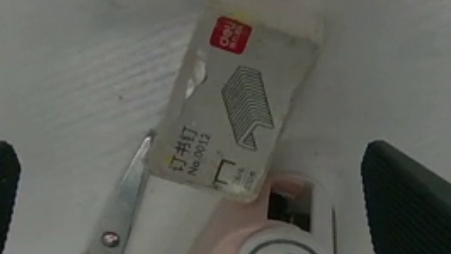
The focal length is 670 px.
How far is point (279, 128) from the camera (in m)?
0.17
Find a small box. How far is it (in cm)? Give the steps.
Position in the image: (254, 45)
Edges: (179, 70), (288, 113)
Apparent size = √((288 - 179)² + (113 - 70)²) = 117 px
Actual size ≈ 2.9 cm
Distance from the camera = focal length × actual size / apparent size = 670 × 2.9 / 117 = 16.6 cm
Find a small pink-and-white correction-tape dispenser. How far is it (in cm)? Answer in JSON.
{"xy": [266, 249], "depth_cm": 17.2}
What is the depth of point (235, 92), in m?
0.16
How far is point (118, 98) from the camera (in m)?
0.19
